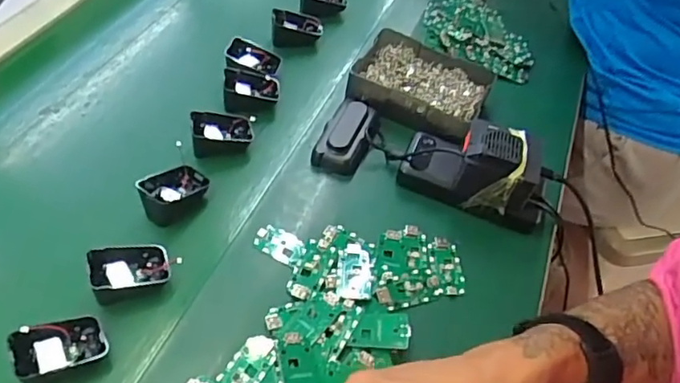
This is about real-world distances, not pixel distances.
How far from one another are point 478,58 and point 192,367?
561 millimetres

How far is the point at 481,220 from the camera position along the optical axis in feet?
2.009

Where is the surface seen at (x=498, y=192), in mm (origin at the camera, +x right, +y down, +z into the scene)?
(159, 1, 580)

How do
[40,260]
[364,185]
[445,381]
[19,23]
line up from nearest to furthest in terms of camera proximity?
[445,381] → [364,185] → [40,260] → [19,23]

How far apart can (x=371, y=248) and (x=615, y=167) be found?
486mm

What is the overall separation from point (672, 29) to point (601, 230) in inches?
13.13

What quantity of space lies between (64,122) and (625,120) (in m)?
0.753

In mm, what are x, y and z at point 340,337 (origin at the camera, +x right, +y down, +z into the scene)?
(0, 127, 493)

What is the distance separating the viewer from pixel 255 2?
1.110 meters

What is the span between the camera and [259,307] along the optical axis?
1.663ft

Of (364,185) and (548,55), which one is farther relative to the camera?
(548,55)

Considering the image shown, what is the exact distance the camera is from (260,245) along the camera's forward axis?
0.552 metres

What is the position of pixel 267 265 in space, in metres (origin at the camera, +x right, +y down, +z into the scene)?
(-0.069, 0.071, 0.538)

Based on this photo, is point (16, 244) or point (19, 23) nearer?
point (16, 244)

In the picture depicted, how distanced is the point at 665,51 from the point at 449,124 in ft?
1.181

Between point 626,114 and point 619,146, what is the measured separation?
0.156 feet

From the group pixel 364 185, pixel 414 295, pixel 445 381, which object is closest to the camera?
pixel 445 381

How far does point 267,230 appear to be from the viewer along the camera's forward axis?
0.566 metres

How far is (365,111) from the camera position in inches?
26.21

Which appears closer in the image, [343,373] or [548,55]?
[343,373]

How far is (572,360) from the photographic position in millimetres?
350

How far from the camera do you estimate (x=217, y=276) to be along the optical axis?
52.1 centimetres

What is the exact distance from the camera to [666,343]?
15.76 inches
